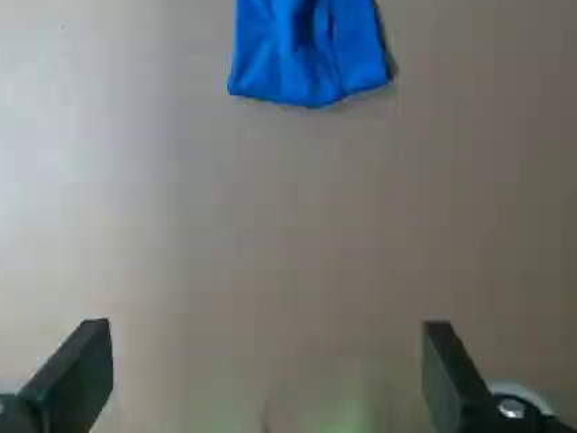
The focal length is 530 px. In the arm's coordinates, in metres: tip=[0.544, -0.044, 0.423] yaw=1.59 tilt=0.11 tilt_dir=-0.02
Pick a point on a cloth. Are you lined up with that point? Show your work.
Cloth: at (308, 42)
Spot straight below the gripper: (294, 105)
Error right in the picture ≈ 0.015 m
Error up in the picture ≈ 0.064 m
Picture right, in the arm's axes = (cos(yaw), sin(yaw)) = (cos(1.59), sin(1.59)) = (-0.019, 1.000)
Picture up, in the arm's axes = (-sin(yaw), cos(yaw)) = (-1.000, -0.019)
Move = error right × picture right + error up × picture up = 0.015 × (-0.019, 1.000) + 0.064 × (-1.000, -0.019) = (-0.064, 0.014) m
New position = tip + move = (0.544, -0.044) + (-0.064, 0.014) = (0.480, -0.030) m
Distance to move = √((-0.064)² + 0.014²) = 0.066 m
Lined up (within 0.02 m)? 0.066 ≥ 0.02, so no
